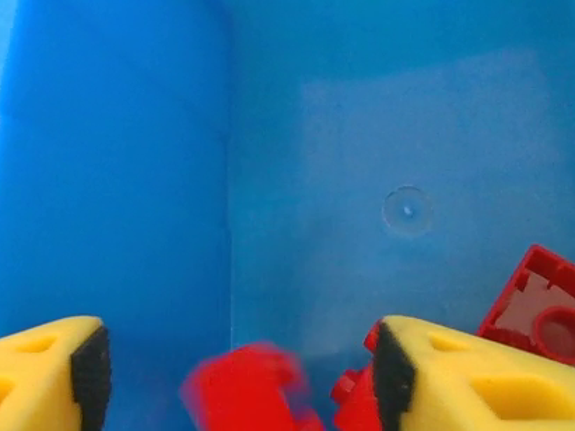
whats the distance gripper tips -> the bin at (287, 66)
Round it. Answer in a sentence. From the end effector fingertips to the bin at (287, 66) it is 14 centimeters.
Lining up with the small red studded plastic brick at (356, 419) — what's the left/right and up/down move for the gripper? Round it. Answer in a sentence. Getting the TCP in line with the small red studded plastic brick at (356, 419) takes 3 centimeters to the right and 5 centimeters down.
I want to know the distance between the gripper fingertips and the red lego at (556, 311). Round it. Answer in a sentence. The distance separating the red lego at (556, 311) from the fingertips is 8 centimeters.
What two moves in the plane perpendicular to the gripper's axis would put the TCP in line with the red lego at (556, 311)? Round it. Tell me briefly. It's 8 centimeters to the right and 2 centimeters down.
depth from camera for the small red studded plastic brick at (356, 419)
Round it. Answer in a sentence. Looking through the camera, the small red studded plastic brick at (356, 419) is about 13 centimeters away.
